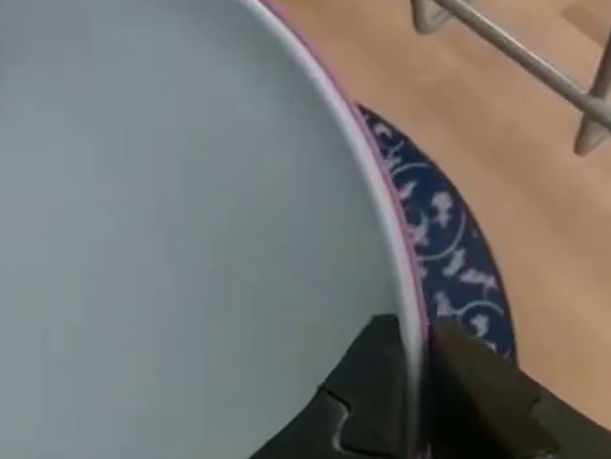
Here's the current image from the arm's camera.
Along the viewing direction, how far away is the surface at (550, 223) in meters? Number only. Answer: 0.20
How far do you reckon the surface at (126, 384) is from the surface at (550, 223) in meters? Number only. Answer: 0.15
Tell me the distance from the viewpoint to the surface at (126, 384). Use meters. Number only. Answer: 0.16
